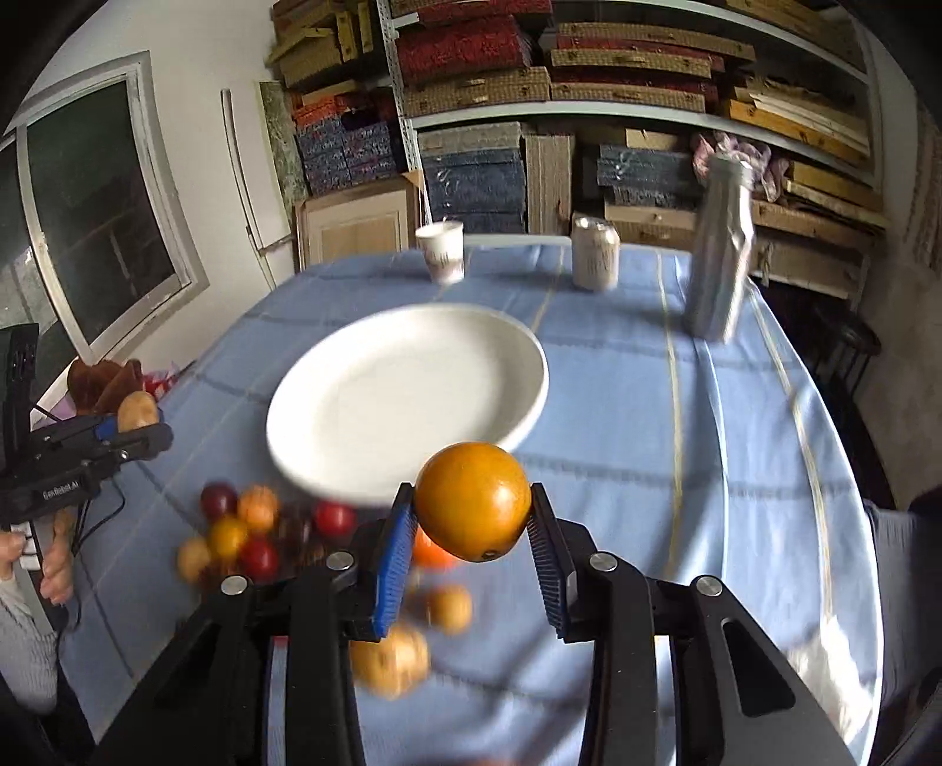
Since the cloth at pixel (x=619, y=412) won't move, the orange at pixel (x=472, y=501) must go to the right in the image to meet it.
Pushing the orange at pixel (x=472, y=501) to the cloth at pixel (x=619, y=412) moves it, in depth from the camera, farther
